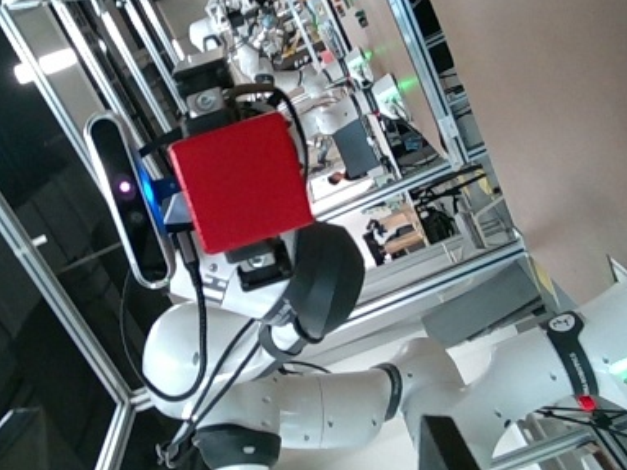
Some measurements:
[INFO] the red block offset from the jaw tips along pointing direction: 5 inches.
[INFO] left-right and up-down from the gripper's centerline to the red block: 0 inches left, 2 inches up.
